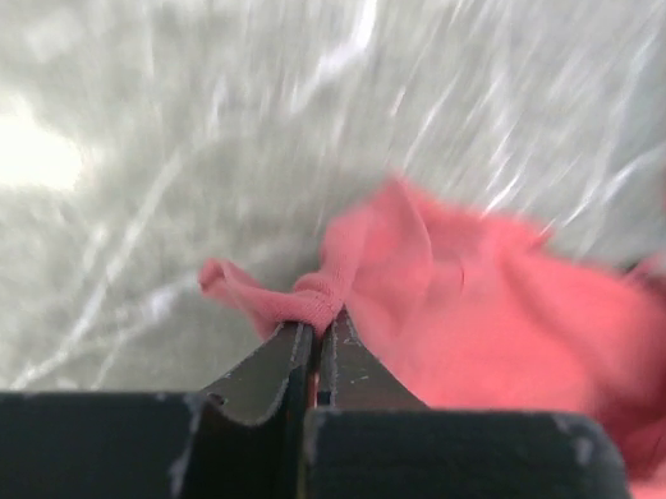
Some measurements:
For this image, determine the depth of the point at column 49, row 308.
Roughly 23.3 centimeters from the viewpoint.

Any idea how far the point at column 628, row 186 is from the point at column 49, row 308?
Best guess: 44.2 centimeters.

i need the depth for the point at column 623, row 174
42.3 centimeters from the camera.

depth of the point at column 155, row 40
It's 24.9 centimeters away.

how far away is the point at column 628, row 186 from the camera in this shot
I'd say 42.6 centimeters.

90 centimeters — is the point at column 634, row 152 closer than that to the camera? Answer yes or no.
Yes

